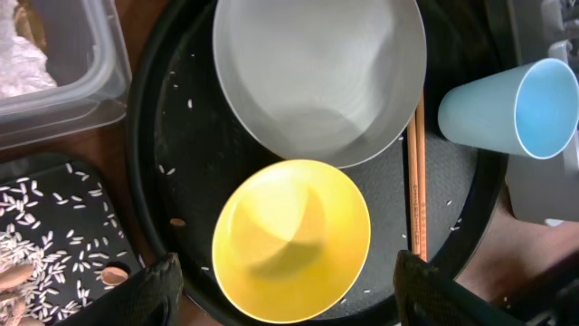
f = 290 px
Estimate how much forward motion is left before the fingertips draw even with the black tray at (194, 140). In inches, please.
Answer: 5.5
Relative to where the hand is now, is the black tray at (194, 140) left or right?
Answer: left
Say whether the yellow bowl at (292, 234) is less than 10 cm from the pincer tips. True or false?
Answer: False
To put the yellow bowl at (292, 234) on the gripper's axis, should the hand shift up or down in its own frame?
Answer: down
